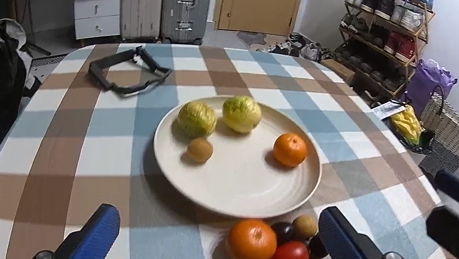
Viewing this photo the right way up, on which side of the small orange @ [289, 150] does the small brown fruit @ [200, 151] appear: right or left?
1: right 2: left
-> 2
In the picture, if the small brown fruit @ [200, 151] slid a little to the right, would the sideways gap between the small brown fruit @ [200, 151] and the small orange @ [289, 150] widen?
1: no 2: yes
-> 1
